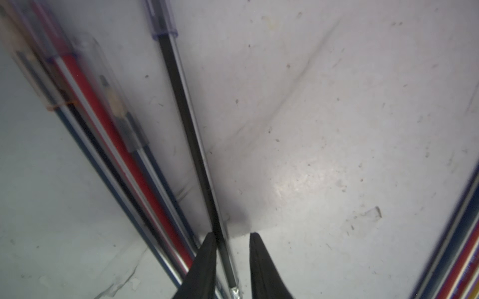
Which horizontal and vertical shift centers the end effector on the black pencil @ (x=186, y=116), in centimeters? -> Left 2.4 cm, then up 6.4 cm
How far is the black pencil @ (x=186, y=116) beyond where the jaws currently end, along the gripper axis, in centimeters? -> Approx. 1.5 cm
